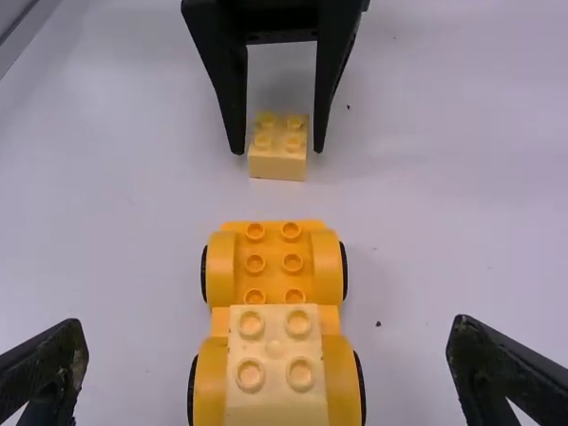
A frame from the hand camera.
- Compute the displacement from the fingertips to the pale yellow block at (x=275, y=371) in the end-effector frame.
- 3mm right, 26mm down and 12mm forward.
